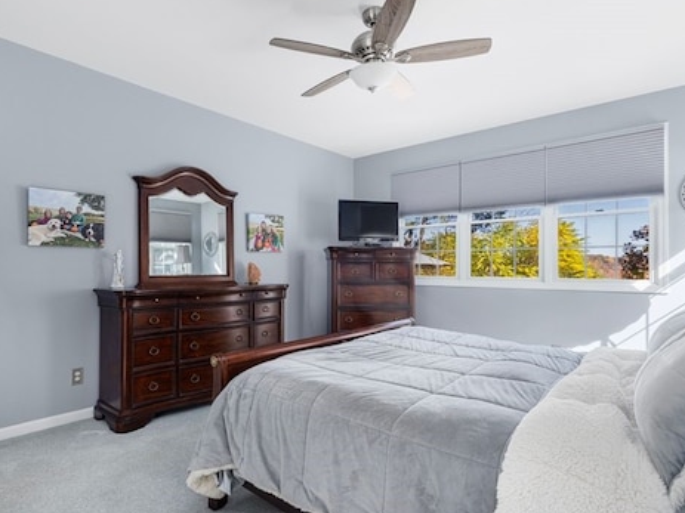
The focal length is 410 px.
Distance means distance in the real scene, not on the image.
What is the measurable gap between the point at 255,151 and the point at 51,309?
8.33 ft

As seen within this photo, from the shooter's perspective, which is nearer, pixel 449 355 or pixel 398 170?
pixel 449 355

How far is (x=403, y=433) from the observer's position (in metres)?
1.36

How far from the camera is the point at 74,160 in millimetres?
2979

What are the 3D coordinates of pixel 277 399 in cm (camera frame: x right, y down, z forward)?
(-28, 61, 169)

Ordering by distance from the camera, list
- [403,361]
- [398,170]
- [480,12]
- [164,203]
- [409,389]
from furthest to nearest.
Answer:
[398,170]
[164,203]
[480,12]
[403,361]
[409,389]

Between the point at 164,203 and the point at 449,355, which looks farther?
the point at 164,203

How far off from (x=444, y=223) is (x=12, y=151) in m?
4.29

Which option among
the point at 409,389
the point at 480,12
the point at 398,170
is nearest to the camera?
the point at 409,389

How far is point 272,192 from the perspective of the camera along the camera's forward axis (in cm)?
462

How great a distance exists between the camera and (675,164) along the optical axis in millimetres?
3776

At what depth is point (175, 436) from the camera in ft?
9.00

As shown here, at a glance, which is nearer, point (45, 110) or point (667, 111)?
point (45, 110)

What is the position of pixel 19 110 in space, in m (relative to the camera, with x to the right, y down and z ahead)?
(-2.31, -1.05, 2.71)

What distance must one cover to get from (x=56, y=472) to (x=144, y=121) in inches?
108

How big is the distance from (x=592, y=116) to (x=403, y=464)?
4065 millimetres

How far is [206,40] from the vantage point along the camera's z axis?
9.06ft

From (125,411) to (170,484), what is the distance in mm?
911

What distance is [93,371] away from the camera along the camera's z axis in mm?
3041

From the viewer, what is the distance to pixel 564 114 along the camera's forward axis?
4.28m

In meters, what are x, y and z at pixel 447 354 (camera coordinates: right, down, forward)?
(0.60, 0.57, 2.40)

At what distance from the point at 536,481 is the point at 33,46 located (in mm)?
3817

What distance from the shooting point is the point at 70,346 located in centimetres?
292
